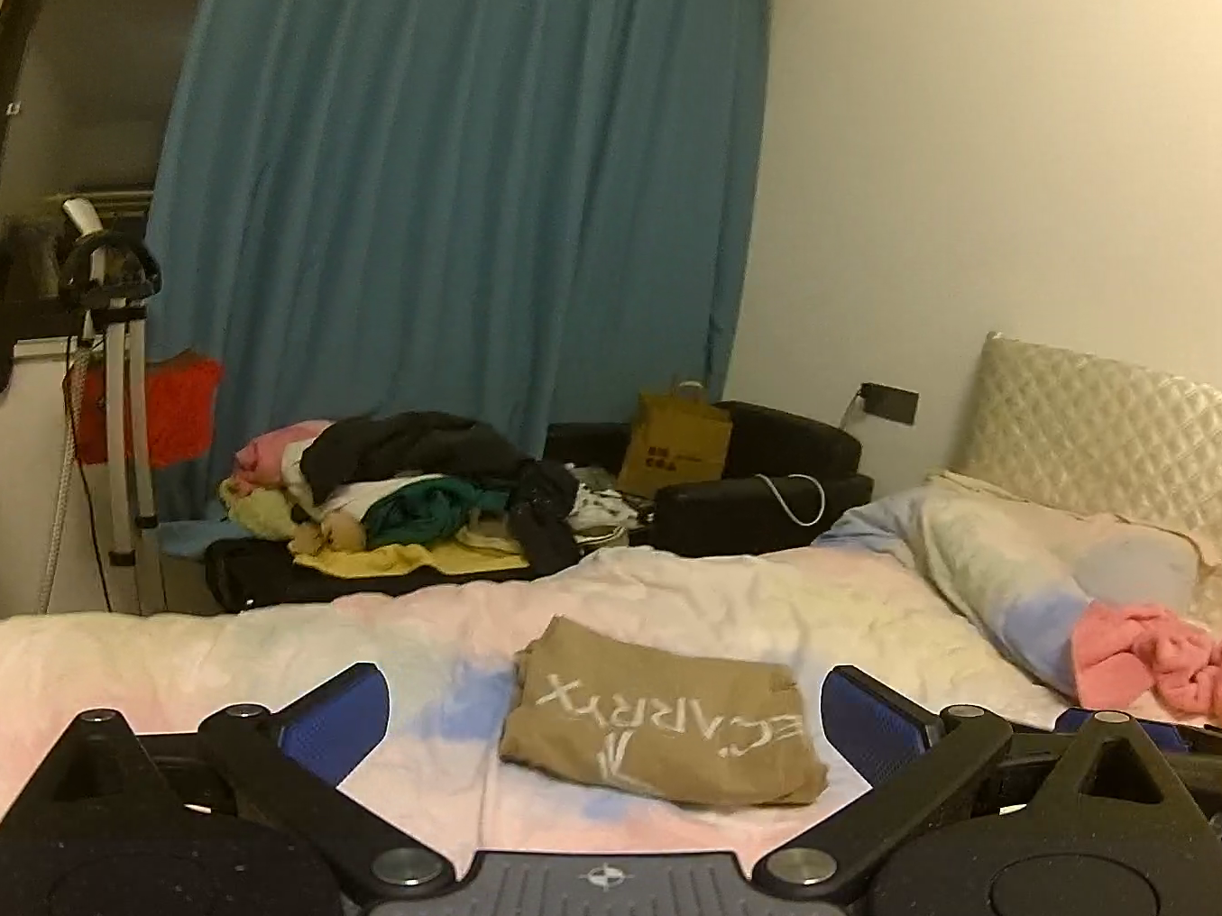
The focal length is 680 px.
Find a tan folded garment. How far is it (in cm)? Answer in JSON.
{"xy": [662, 729], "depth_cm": 51.0}
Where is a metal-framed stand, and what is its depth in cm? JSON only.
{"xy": [114, 387], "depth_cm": 86.6}
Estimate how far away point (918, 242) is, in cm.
159.4
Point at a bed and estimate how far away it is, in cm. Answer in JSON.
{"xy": [151, 675], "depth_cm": 49.3}
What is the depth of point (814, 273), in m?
1.915
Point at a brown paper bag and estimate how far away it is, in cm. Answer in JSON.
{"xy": [674, 441], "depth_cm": 182.1}
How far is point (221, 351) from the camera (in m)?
1.358
